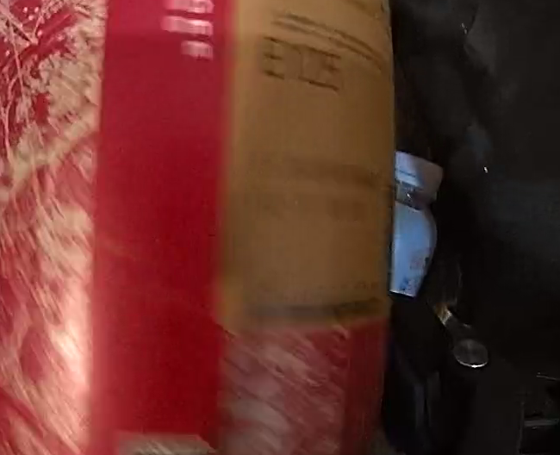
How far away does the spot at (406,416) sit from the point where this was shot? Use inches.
3.2
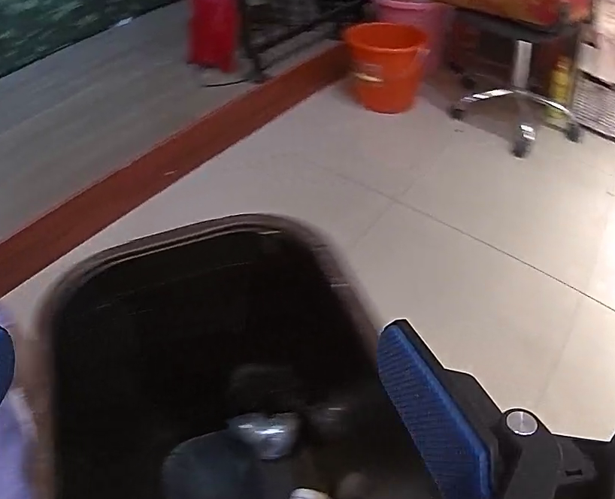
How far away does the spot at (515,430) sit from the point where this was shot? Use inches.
3.0
